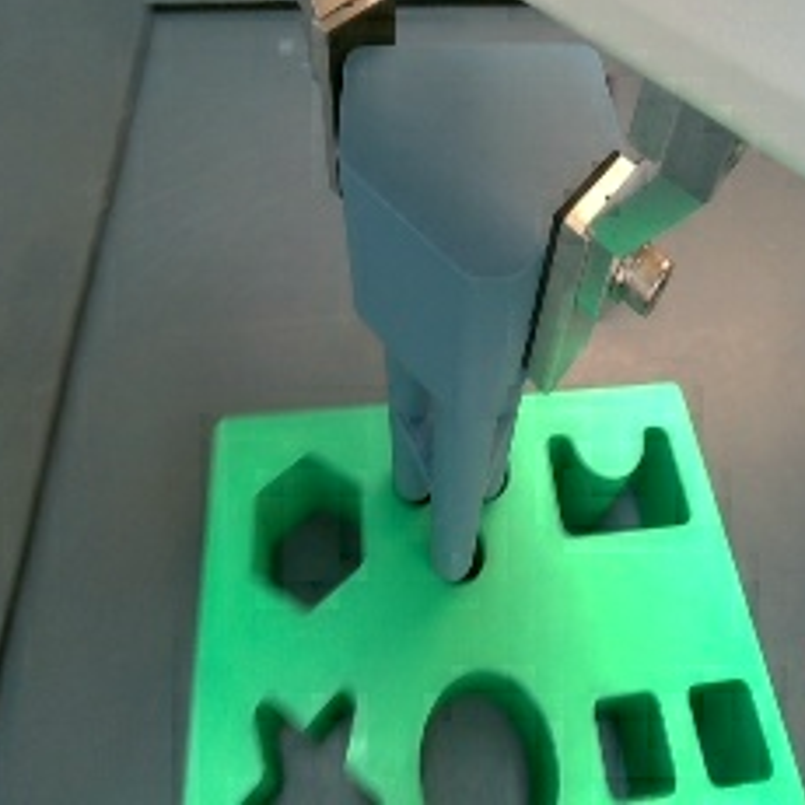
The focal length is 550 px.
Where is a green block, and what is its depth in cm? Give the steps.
Location: (607, 642)
Opposite edges: (204, 595), (740, 595)
Size in pixels = 740 − 204 = 536 px
Actual size ≈ 22.5 cm
Distance = focal length × actual size / size in pixels = 550 × 22.5 / 536 = 23.1 cm
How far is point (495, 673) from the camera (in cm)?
21.8
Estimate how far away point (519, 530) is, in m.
0.24
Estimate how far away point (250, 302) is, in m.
0.35
